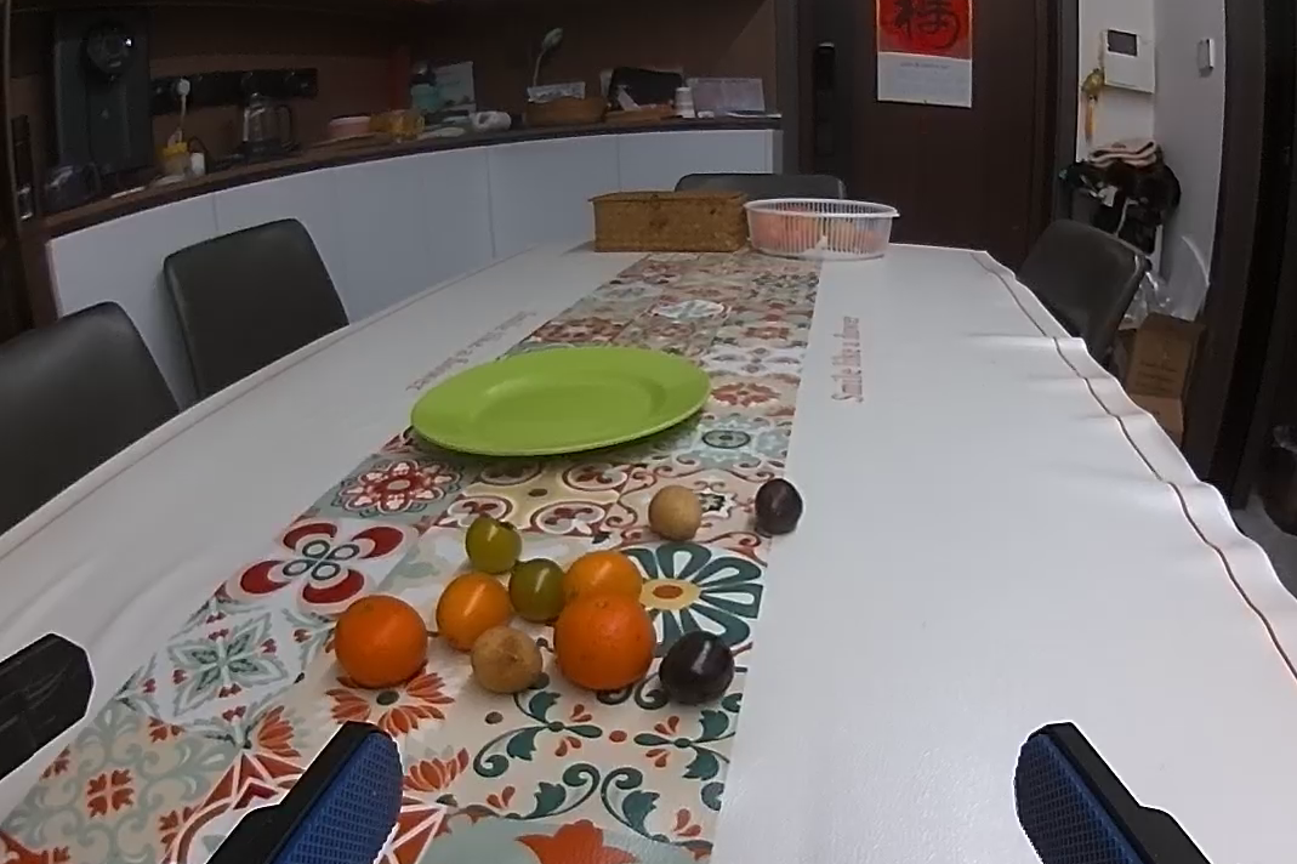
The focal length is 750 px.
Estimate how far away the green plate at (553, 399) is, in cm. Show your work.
True span ≈ 22.1 cm
Opposite edges: (411, 421), (708, 379)
Span in the image = √((708 - 411)² + (421 - 379)²) = 300 px
Distance from the camera = focal length × true span / span in the image = 750 × 22.1 / 300 = 55.2 cm
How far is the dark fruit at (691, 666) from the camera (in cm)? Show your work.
True span ≈ 2.8 cm
Opposite edges: (660, 666), (734, 666)
Span in the image = 734 - 660 = 74 px
Distance from the camera = focal length × true span / span in the image = 750 × 2.8 / 74 = 28.4 cm
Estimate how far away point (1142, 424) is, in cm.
52.8
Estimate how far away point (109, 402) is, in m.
0.80
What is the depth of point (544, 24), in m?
2.13
